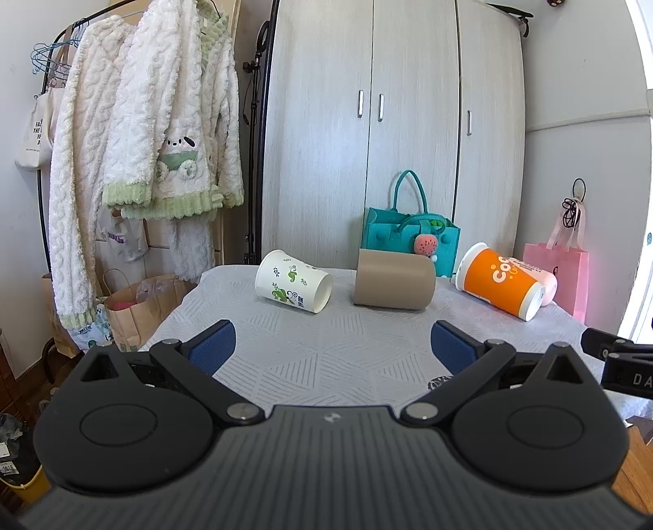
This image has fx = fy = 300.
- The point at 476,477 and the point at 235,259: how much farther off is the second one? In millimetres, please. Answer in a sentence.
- Behind the point at 476,477, at a greater camera distance, sits the point at 235,259, by 1200 millimeters.
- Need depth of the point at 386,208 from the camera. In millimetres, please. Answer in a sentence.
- The camera is separated from the point at 386,208 by 1033 millimeters.
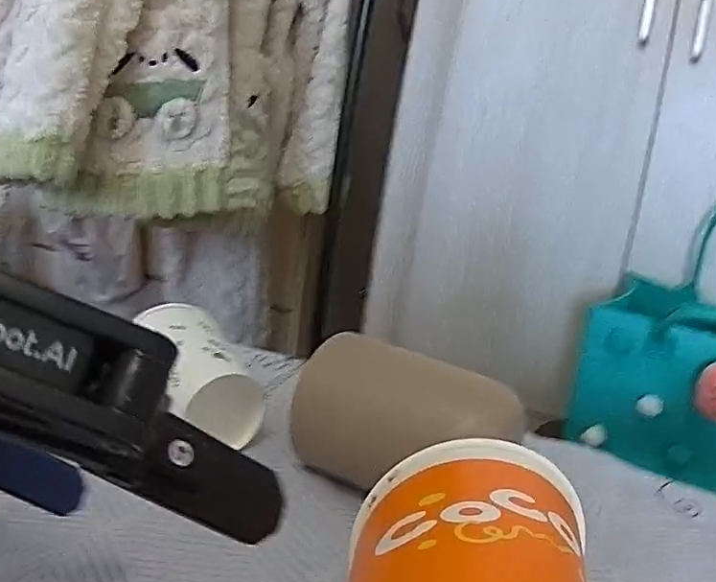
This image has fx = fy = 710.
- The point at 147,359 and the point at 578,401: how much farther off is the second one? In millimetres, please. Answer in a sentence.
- Behind the point at 147,359, at a greater camera distance, sits the point at 578,401, by 673 millimeters.
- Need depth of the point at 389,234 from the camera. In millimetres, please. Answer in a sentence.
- The camera is separated from the point at 389,234 by 1024 millimeters.
